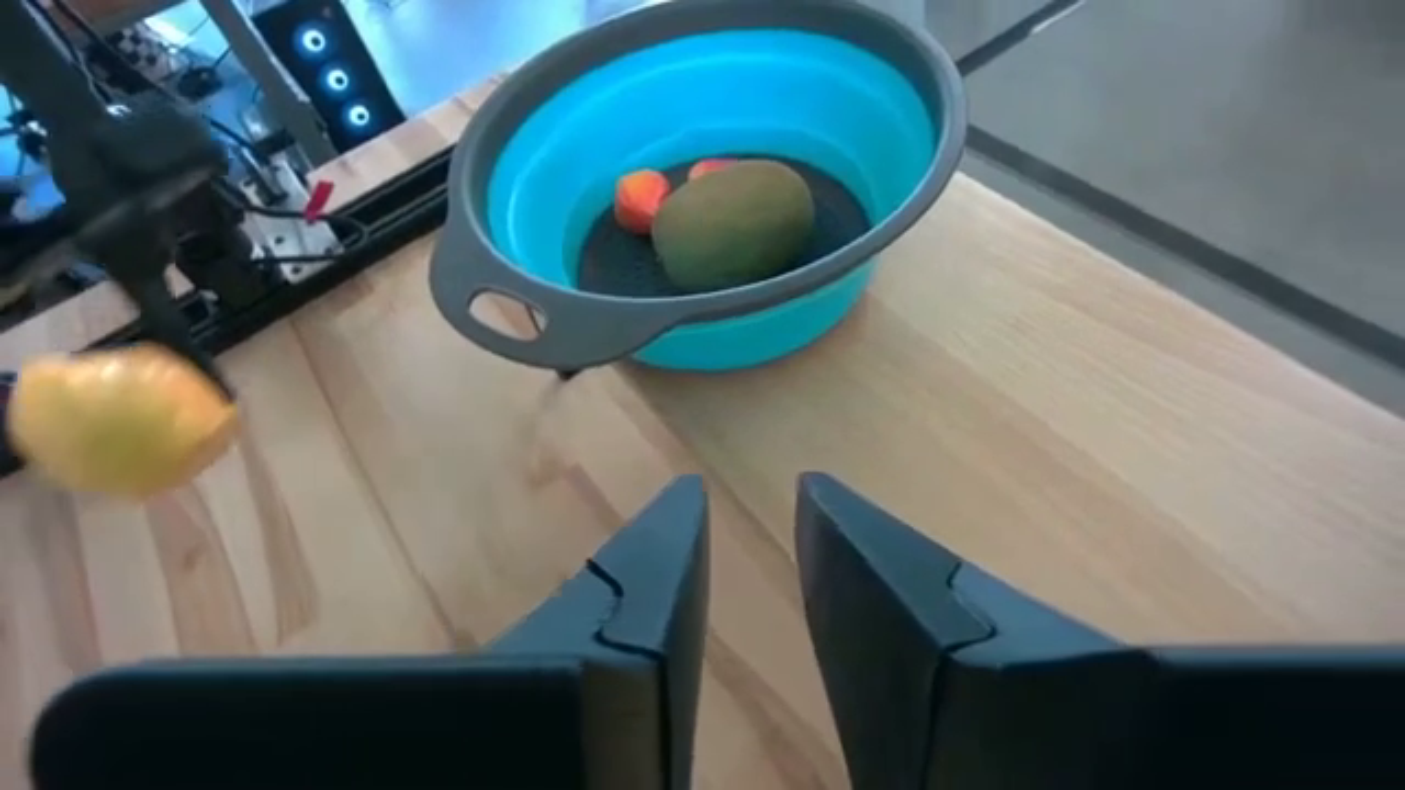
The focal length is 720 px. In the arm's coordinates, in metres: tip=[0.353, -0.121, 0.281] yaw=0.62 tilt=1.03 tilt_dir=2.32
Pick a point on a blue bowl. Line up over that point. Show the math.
Blue bowl: at (802, 80)
Spot straight below the gripper: (830, 730)
Gap right in the picture ≈ 0.020 m (measured in the arm's xy plane; from this camera angle, the point appears left of the landing spot)
Gap up in the picture ≈ 0.271 m
Picture right, in the arm's axes = (cos(yaw), sin(yaw)) = (cos(0.62), sin(0.62)) = (0.814, 0.581)
Picture up, in the arm's axes = (-sin(yaw), cos(yaw)) = (-0.581, 0.814)
Move = gap right · picture right + gap up · picture up = 0.020 · (0.814, 0.581) + 0.271 · (-0.581, 0.814) = (-0.141, 0.232) m
Goal = tip + move = (0.353, -0.121) + (-0.141, 0.232) = (0.212, 0.111) m
Distance to move = √((-0.141)² + 0.232²) = 0.271 m
Already lined up (within 0.02 m)? 0.271 ≥ 0.02, so no
